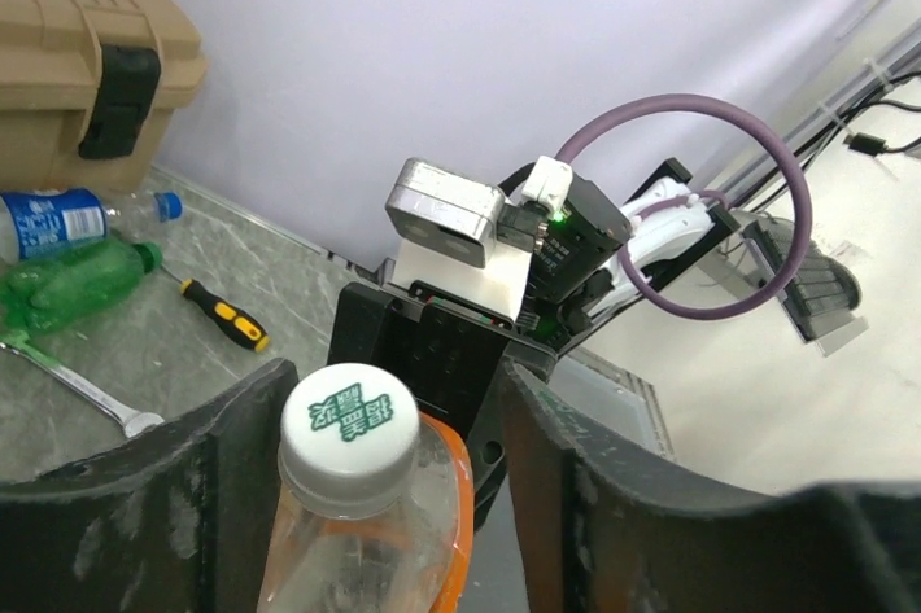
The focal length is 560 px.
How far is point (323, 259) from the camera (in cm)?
74.5
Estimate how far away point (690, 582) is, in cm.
5.1
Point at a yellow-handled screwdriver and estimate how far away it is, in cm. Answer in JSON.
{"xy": [240, 327], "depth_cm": 56.4}
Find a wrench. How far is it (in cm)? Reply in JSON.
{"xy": [121, 415], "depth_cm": 46.2}
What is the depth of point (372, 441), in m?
0.115
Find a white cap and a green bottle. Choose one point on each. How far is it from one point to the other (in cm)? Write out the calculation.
White cap: pixel (350, 408), depth: about 11.8 cm
Green bottle: pixel (64, 288), depth: about 44.2 cm
Offset in the image plane: about 27.1 cm
Depth offset = 44.2 - 11.8 = 32.4 cm
Total distance = sqrt(offset in the image plane^2 + depth offset^2) = sqrt(27.1^2 + 32.4^2) = 42.2 cm
